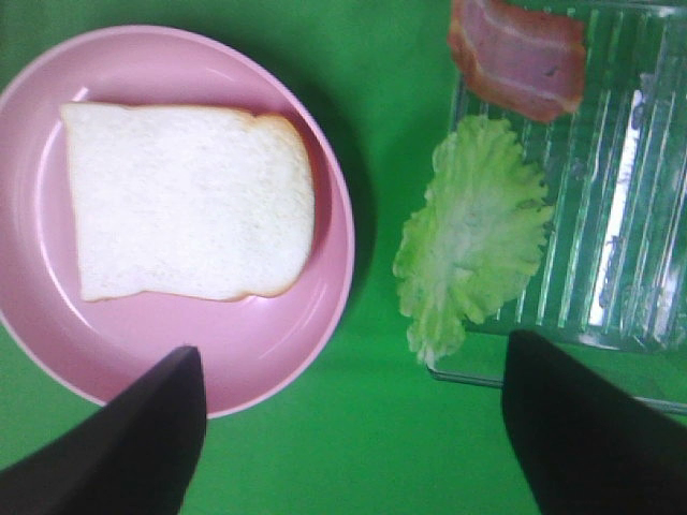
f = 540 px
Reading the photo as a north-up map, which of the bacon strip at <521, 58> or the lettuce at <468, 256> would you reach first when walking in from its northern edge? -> the bacon strip
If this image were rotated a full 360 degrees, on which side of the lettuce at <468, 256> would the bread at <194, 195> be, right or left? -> left
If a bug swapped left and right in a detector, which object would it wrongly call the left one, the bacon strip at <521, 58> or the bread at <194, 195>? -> the bacon strip
